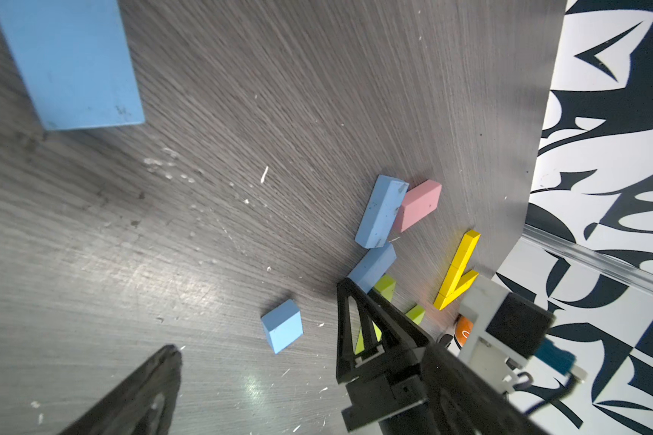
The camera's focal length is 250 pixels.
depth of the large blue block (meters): 0.08
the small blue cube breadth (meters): 0.03
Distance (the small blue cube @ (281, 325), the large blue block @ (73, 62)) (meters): 0.18
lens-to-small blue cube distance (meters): 0.20
